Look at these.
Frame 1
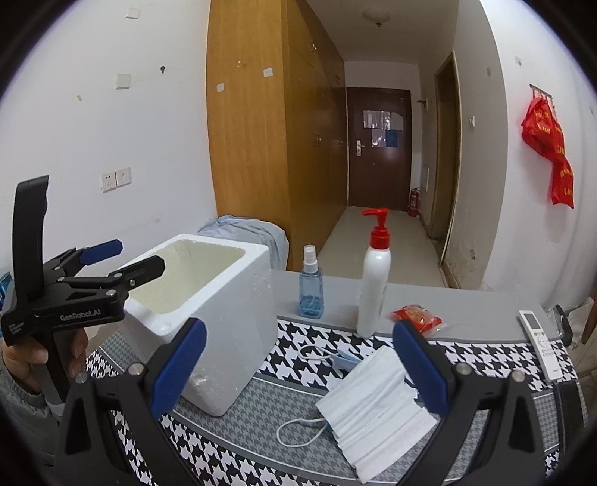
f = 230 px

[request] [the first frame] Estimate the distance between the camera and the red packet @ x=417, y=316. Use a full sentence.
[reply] The distance from the camera to the red packet @ x=417, y=316 comes out to 13.2 inches.
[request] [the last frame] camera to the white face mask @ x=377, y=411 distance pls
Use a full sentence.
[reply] The white face mask @ x=377, y=411 appears at a camera distance of 8.3 inches.
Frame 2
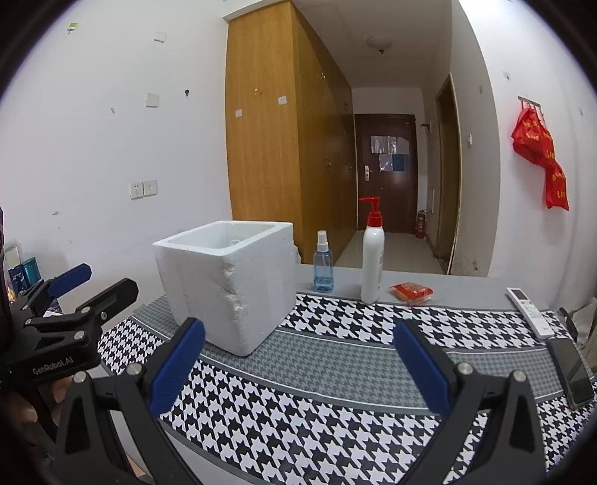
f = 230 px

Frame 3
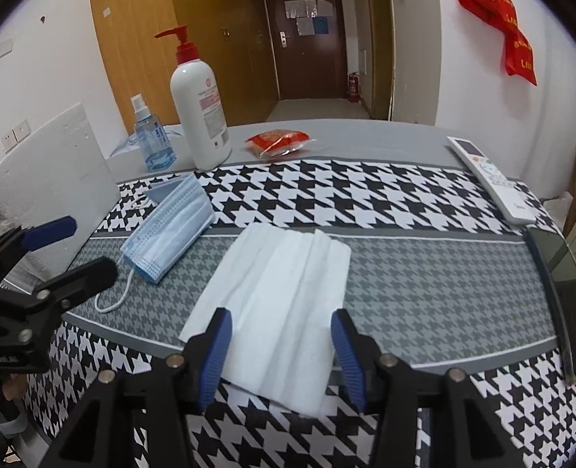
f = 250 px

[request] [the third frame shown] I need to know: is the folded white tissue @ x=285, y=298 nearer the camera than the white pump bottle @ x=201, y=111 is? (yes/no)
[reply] Yes
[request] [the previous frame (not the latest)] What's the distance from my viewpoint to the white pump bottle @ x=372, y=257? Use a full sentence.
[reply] Seen from the camera, the white pump bottle @ x=372, y=257 lies at a depth of 15.4 inches.
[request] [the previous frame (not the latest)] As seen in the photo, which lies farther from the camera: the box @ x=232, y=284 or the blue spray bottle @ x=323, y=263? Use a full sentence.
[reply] Between the box @ x=232, y=284 and the blue spray bottle @ x=323, y=263, the greater distance from the camera belongs to the blue spray bottle.
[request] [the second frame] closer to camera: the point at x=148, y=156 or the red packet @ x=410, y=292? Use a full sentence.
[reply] Depth-wise, of the point at x=148, y=156 and the red packet @ x=410, y=292, the nearer is the red packet @ x=410, y=292.
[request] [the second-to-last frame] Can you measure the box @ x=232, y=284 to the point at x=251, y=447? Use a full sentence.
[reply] The actual distance between the box @ x=232, y=284 and the point at x=251, y=447 is close to 7.5 inches.
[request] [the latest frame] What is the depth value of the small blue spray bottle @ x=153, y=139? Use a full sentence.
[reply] The camera sees the small blue spray bottle @ x=153, y=139 at a depth of 12.1 inches.
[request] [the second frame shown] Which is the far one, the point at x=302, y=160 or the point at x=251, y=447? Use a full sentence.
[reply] Looking at the point at x=302, y=160 and the point at x=251, y=447, the one further back is the point at x=302, y=160.
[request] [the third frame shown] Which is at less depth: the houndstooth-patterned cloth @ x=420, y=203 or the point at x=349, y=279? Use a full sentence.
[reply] Of the houndstooth-patterned cloth @ x=420, y=203 and the point at x=349, y=279, the shallower in depth is the point at x=349, y=279.
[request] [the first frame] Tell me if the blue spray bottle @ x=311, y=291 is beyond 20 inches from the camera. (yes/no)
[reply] No
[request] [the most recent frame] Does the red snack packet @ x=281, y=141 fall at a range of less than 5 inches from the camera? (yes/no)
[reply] No
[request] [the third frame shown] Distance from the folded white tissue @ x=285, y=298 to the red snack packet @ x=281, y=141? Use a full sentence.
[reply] From the red snack packet @ x=281, y=141 to the folded white tissue @ x=285, y=298 it is 8.0 inches.
